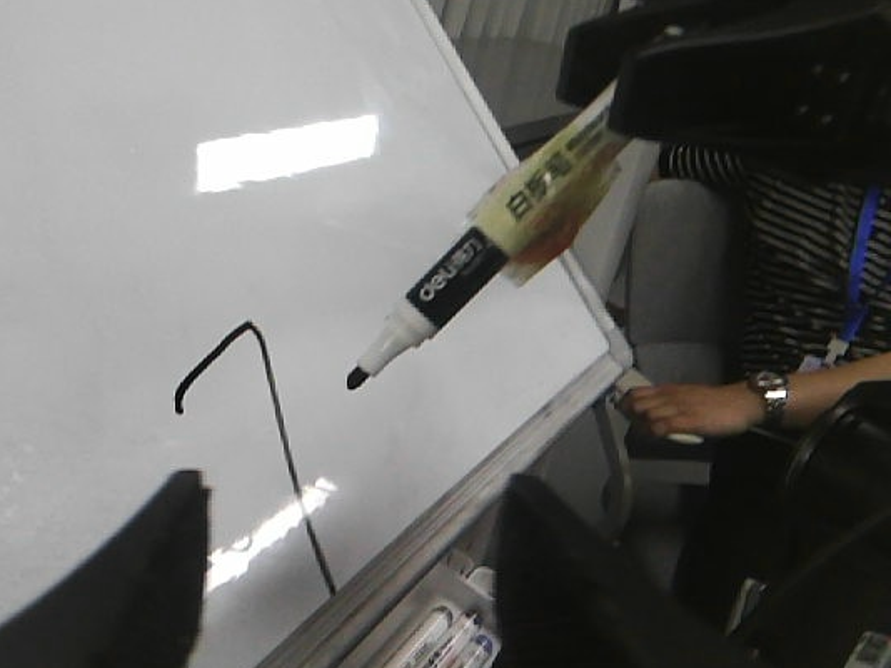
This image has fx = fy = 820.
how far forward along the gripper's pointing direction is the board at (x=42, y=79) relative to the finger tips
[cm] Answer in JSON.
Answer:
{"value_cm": 24.8}
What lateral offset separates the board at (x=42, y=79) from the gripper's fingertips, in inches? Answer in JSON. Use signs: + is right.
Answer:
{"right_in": -4.9}
